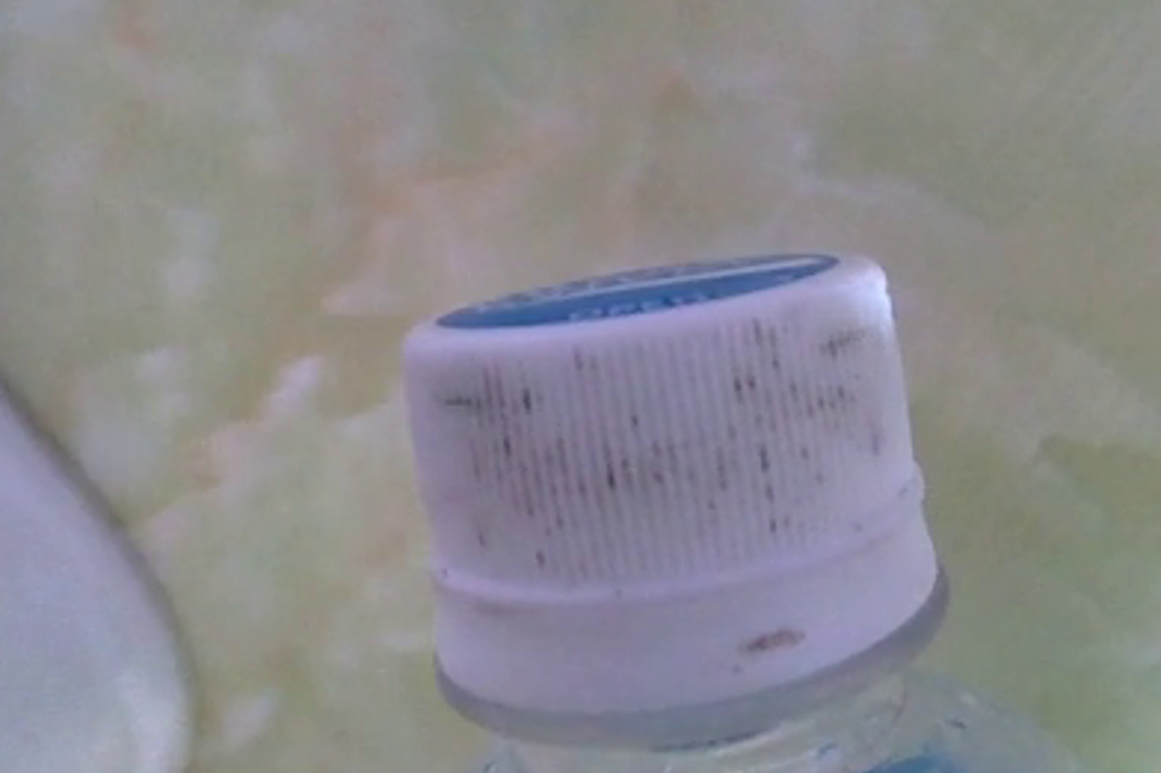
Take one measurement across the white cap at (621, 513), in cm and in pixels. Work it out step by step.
Physical span ≈ 3.1 cm
Opposite edges: (433, 547), (914, 462)
Span in the image = √((914 - 433)² + (547 - 462)²) = 488 px
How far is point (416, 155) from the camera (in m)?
0.17
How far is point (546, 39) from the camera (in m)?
0.15
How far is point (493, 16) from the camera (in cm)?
15.7
